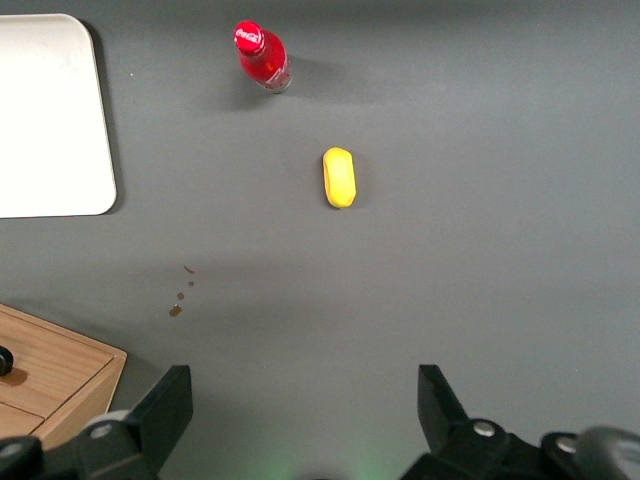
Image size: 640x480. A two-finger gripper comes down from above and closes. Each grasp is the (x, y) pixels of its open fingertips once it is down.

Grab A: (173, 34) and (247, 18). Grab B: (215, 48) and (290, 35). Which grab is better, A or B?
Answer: B

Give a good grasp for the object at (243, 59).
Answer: [[222, 68], [291, 34]]

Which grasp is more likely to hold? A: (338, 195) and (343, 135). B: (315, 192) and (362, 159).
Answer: B

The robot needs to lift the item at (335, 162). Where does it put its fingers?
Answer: [[318, 179], [360, 175]]

